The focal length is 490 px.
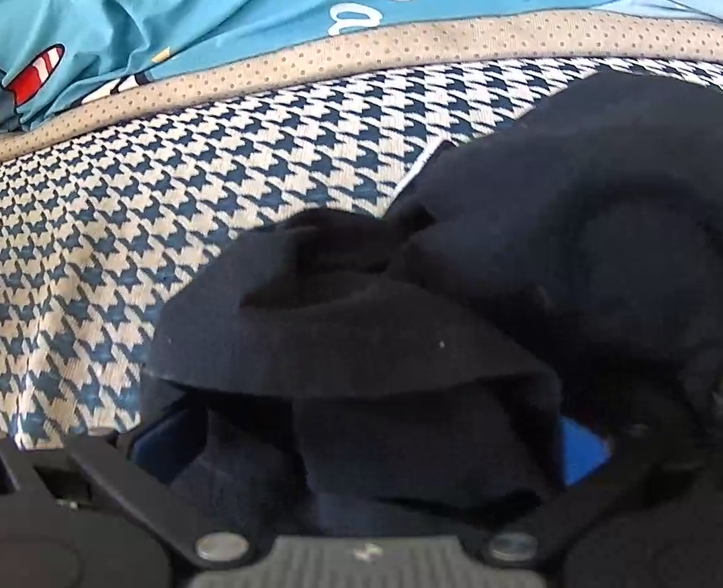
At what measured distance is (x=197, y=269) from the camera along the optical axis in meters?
0.232

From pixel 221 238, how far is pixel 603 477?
0.210 meters

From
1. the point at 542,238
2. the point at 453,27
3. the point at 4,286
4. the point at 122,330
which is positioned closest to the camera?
the point at 542,238

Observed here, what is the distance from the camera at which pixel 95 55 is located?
33.3 centimetres

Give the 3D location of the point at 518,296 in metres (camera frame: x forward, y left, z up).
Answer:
(0.119, -0.039, -0.001)

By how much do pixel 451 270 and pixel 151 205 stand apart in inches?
8.21

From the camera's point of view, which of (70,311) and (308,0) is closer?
(70,311)

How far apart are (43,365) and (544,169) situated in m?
0.228

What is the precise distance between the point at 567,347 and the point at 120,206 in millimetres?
261

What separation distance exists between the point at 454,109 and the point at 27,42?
0.386m

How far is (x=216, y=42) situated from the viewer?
1.069 feet

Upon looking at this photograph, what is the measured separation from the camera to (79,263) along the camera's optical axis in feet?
0.801

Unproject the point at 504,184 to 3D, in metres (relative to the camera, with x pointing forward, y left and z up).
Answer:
(0.124, -0.037, 0.029)

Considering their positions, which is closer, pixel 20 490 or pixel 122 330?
pixel 20 490

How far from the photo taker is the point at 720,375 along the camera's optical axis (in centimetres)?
10.7

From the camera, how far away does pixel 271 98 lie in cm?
31.4

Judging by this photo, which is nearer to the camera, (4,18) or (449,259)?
(449,259)

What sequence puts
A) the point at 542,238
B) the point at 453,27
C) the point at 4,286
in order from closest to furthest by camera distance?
the point at 542,238 → the point at 4,286 → the point at 453,27

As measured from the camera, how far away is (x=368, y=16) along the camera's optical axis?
0.309 m

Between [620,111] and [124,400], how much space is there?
217mm

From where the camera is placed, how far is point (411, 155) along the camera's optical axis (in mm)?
247

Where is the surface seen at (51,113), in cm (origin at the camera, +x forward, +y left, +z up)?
(35.5, 27.6, 15.9)

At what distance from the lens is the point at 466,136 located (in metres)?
0.248
